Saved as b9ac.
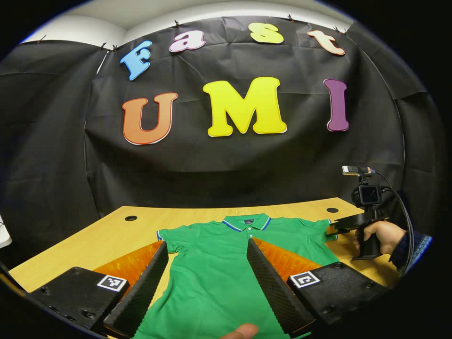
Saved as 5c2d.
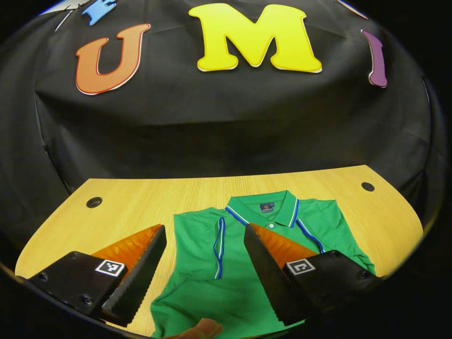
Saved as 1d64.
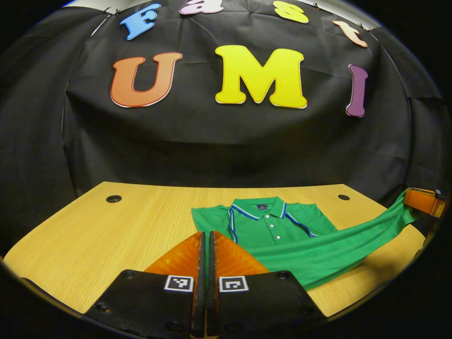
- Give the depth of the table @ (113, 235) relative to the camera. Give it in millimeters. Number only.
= 263
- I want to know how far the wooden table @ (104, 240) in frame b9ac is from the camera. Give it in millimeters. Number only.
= 312
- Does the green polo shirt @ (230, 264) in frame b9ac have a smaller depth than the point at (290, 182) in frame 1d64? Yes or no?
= yes
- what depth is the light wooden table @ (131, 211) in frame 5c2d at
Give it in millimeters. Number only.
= 331
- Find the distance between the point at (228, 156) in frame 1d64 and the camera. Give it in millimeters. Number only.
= 531
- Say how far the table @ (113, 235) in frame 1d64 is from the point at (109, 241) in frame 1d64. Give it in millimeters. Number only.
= 27
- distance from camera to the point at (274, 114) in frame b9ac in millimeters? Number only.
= 584
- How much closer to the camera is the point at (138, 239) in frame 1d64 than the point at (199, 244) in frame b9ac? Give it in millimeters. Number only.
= 80
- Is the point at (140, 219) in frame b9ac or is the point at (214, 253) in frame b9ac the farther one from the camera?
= point at (140, 219) in frame b9ac
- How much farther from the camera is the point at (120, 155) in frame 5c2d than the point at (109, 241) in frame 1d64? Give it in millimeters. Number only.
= 152
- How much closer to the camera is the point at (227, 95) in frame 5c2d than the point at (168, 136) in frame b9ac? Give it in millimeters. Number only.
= 271
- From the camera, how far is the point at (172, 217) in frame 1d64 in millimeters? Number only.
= 391
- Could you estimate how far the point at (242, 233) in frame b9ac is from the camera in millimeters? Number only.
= 409
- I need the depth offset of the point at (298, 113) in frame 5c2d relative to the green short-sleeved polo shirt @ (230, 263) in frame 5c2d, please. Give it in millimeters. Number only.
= 148
